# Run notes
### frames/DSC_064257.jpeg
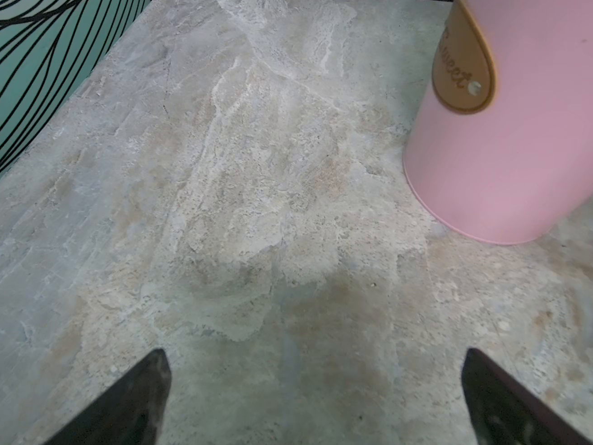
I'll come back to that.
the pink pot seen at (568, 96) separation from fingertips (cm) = 12
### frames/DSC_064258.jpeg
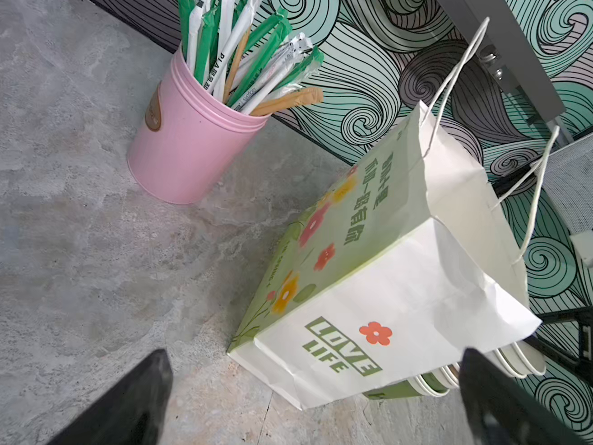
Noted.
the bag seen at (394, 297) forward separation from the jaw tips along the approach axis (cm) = 10
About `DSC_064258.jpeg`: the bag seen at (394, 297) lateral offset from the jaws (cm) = right by 6
